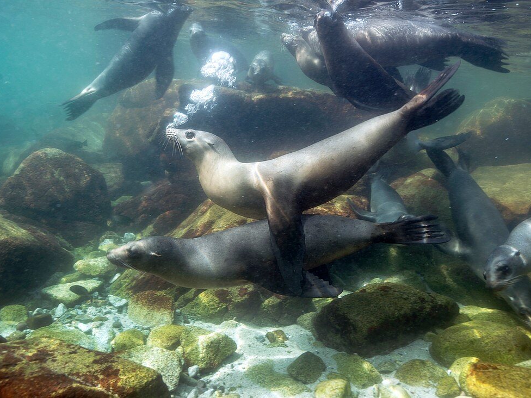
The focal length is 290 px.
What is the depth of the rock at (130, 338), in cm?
313.3
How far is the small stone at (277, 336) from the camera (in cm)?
322.7
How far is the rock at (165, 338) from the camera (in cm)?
313.7
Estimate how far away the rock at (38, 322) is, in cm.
353.1
